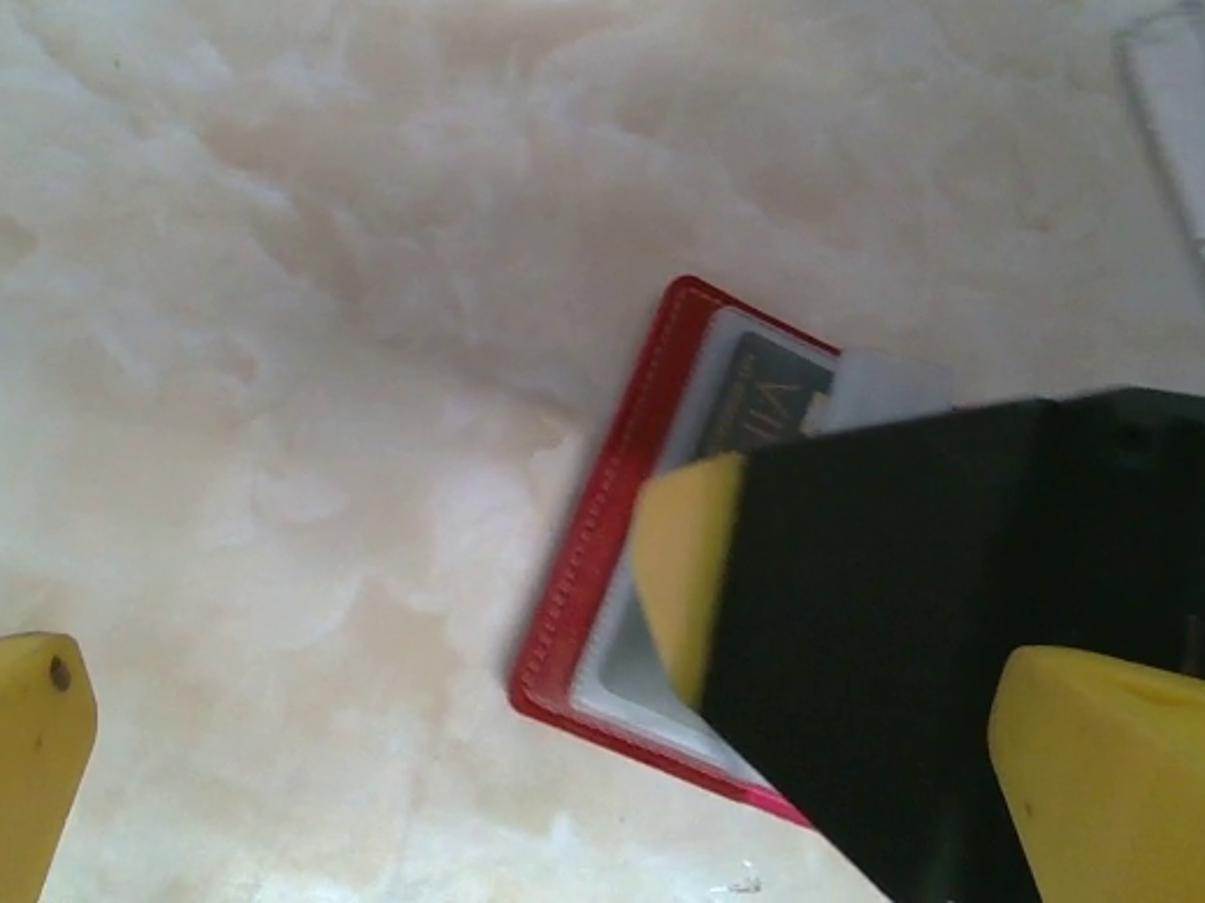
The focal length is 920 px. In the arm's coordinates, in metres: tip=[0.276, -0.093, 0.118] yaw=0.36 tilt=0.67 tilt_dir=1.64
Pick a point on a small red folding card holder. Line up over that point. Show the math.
Small red folding card holder: pixel (725, 379)
Where the gripper would land: (433, 599)
Error right in the picture ≈ 0.066 m
Error up in the picture ≈ 0.050 m
Picture right, in the arm's axes = (cos(yaw), sin(yaw)) = (cos(0.36), sin(0.36)) = (0.936, 0.352)
Picture up, in the arm's axes = (-sin(yaw), cos(yaw)) = (-0.352, 0.936)
Move = error right × picture right + error up × picture up = 0.066 × (0.936, 0.352) + 0.050 × (-0.352, 0.936) = (0.044, 0.070) m
Target = tip + move = (0.276, -0.093) + (0.044, 0.070) = (0.320, -0.023) m
Distance to move = √(0.044² + 0.070²) = 0.083 m
Already lined up (within 0.02 m)? 0.083 ≥ 0.02, so no
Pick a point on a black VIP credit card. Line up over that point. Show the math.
Black VIP credit card: pixel (771, 393)
Where the gripper would land: (433, 599)
Error right in the picture ≈ 0.076 m
Error up in the picture ≈ 0.046 m
Picture right, in the arm's axes = (cos(yaw), sin(yaw)) = (cos(0.36), sin(0.36)) = (0.936, 0.352)
Picture up, in the arm's axes = (-sin(yaw), cos(yaw)) = (-0.352, 0.936)
Move = error right × picture right + error up × picture up = 0.076 × (0.936, 0.352) + 0.046 × (-0.352, 0.936) = (0.055, 0.070) m
Target = tip + move = (0.276, -0.093) + (0.055, 0.070) = (0.331, -0.023) m
Distance to move = √(0.055² + 0.070²) = 0.089 m
Already lined up (within 0.02 m)? 0.089 ≥ 0.02, so no
